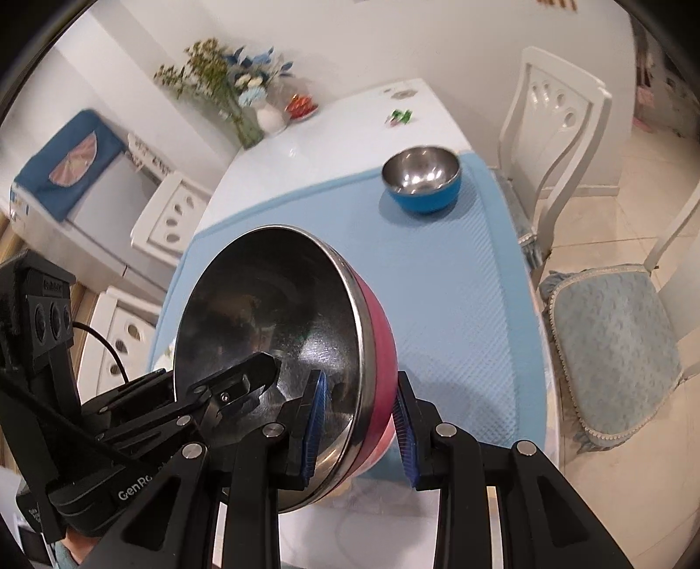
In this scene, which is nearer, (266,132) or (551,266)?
(266,132)

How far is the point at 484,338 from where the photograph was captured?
27.0 cm

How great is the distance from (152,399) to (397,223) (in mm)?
374

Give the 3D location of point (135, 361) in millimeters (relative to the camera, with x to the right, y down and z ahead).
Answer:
(-592, 138, 554)

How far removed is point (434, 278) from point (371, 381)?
0.267 m

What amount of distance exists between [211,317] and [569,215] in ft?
5.148

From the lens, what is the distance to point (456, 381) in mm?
264

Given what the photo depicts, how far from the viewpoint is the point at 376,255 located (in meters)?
0.377

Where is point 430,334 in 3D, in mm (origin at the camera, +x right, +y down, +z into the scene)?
(89, 27, 299)

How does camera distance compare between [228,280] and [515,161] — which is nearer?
[228,280]

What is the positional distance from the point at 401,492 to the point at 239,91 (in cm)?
116.2

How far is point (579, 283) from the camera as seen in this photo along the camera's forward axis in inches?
19.70

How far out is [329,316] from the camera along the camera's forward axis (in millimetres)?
140

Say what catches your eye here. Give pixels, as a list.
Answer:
- blue cushion (612, 341)

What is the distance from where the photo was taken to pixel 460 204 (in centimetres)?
35.8

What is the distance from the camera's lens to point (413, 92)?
627mm

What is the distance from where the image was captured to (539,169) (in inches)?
19.85

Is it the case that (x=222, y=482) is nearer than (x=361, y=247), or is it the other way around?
(x=222, y=482)
